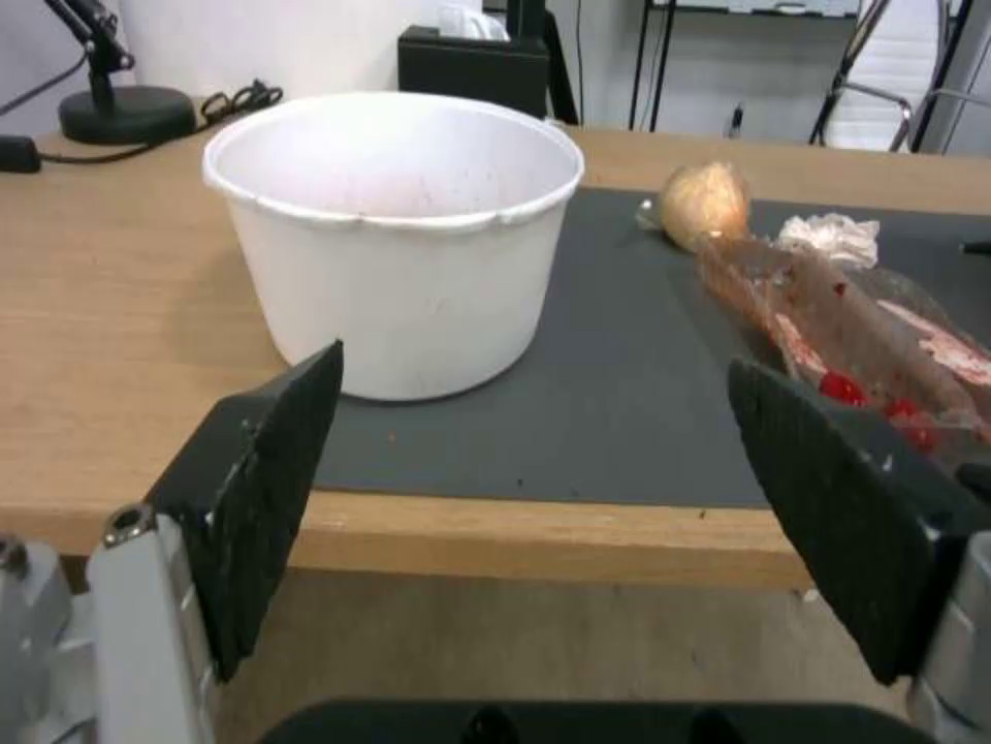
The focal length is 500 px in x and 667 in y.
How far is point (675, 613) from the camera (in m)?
1.163
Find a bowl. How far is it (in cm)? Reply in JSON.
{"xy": [391, 239], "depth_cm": 24.1}
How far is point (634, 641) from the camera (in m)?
1.114
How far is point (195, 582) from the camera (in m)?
0.076
